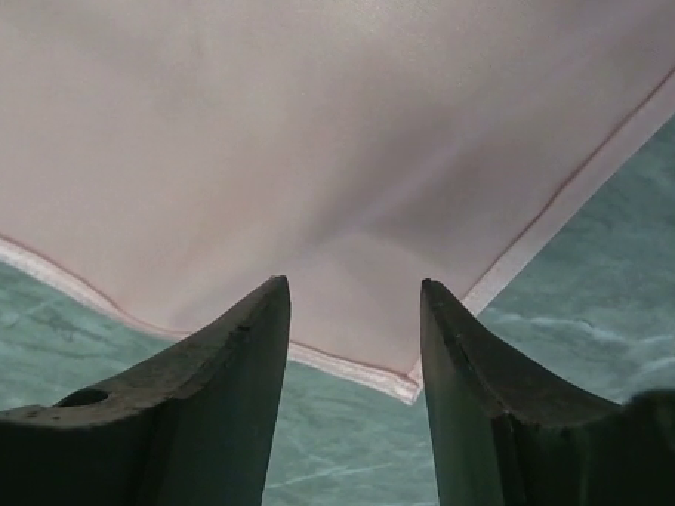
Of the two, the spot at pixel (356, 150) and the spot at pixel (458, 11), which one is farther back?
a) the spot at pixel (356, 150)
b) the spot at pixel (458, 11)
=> a)
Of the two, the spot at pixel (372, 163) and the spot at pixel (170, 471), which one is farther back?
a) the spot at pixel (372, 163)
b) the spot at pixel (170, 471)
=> a)
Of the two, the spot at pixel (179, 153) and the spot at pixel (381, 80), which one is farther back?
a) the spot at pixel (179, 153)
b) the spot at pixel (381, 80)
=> a)
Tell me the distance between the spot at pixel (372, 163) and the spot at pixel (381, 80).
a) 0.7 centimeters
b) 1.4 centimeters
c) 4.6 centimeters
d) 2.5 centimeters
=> d)
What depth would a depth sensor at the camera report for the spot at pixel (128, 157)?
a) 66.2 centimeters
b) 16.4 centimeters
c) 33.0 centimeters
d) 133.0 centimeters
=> b)
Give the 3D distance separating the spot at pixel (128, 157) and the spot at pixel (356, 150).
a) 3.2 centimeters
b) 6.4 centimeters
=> b)
